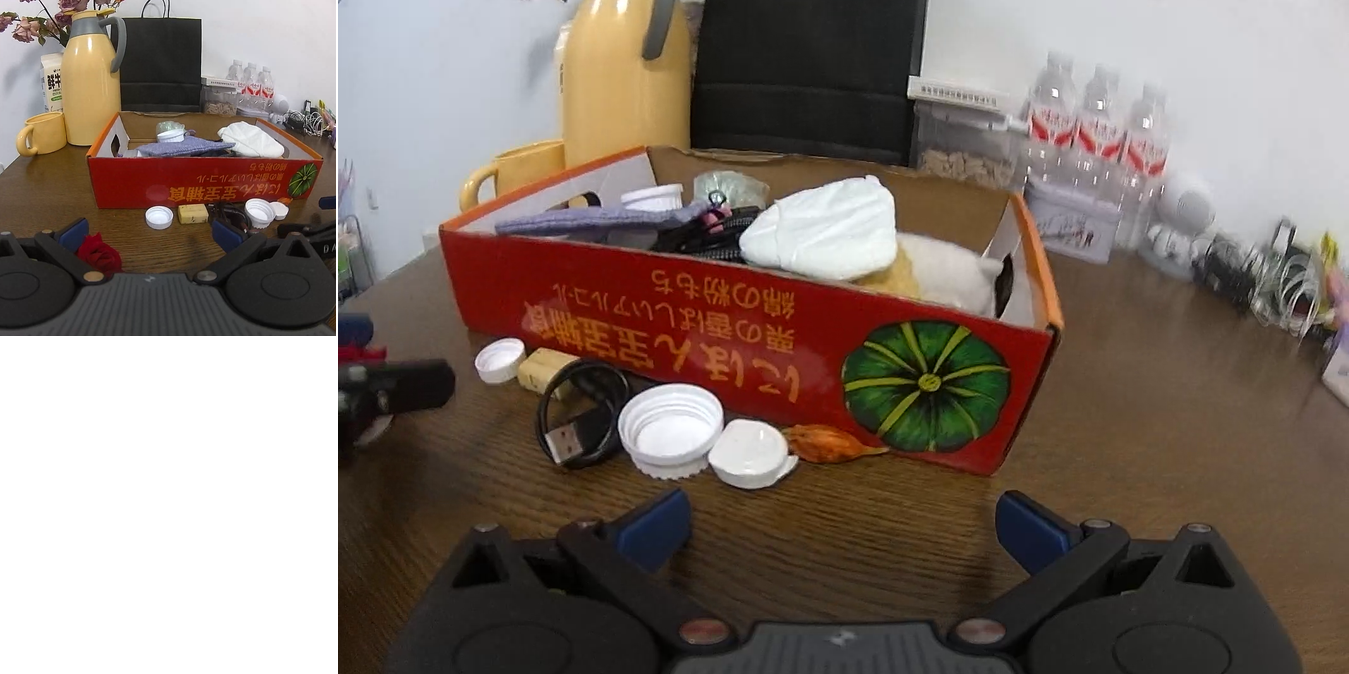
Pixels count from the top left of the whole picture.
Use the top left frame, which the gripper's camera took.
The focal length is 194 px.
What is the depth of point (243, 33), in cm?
50.1
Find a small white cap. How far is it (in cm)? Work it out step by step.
Pixel: (159, 218)
Edges: (145, 217), (172, 217)
Size in the image = 172 - 145 = 27 px
Actual size ≈ 3.0 cm
Depth = focal length * actual size / size in the image = 194 * 3.0 / 27 = 21.6 cm
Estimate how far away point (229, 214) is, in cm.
19.9
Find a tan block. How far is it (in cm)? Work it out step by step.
Pixel: (193, 213)
Edges: (177, 215), (207, 212)
Size in the image = sqrt((207 - 177)^2 + (215 - 212)^2) = 30 px
Actual size ≈ 3.4 cm
Depth = focal length * actual size / size in the image = 194 * 3.4 / 30 = 22.0 cm
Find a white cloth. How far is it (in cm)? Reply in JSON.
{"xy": [250, 142], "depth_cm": 25.6}
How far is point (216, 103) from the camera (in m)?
0.512
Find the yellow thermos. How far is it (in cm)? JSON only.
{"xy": [91, 78], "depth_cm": 34.4}
